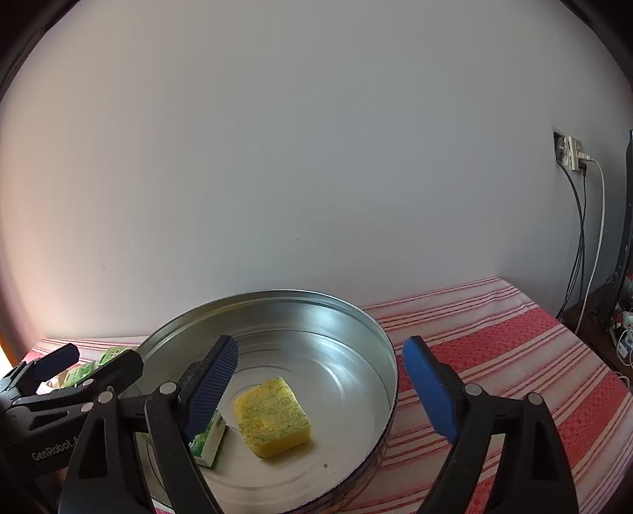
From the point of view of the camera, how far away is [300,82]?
244 mm

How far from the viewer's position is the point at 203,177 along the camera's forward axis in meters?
0.28

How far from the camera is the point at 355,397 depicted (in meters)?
0.22

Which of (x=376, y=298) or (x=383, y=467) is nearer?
(x=383, y=467)

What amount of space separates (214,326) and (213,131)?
0.26 metres

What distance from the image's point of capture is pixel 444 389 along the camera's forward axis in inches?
2.68

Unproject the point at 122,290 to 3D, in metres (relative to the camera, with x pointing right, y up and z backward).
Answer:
(-0.350, -0.034, -0.333)

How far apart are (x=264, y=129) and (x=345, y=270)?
226 millimetres

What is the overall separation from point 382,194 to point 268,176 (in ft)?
0.51

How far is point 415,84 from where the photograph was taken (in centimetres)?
24.9

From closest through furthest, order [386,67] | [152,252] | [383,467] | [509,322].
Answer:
[383,467] → [386,67] → [509,322] → [152,252]

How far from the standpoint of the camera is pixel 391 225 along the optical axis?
334 millimetres

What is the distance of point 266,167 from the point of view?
28.8cm

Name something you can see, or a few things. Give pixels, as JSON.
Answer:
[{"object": "socket", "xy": [573, 152]}]

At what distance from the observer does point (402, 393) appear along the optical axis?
218 millimetres

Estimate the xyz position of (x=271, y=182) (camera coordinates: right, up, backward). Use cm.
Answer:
(-6.1, 11.4, -29.7)

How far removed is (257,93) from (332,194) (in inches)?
6.75

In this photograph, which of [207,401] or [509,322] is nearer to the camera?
[207,401]
